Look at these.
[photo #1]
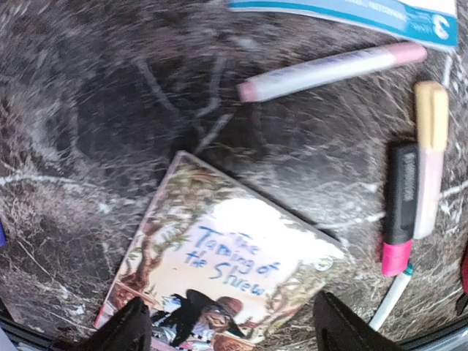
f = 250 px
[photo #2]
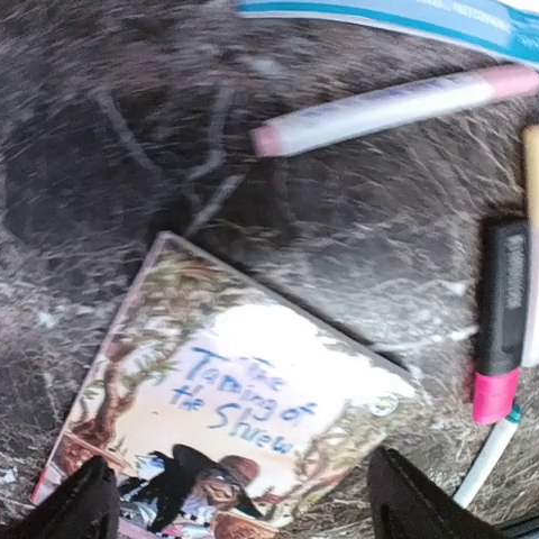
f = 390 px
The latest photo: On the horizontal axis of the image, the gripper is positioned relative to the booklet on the left.
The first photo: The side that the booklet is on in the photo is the right.
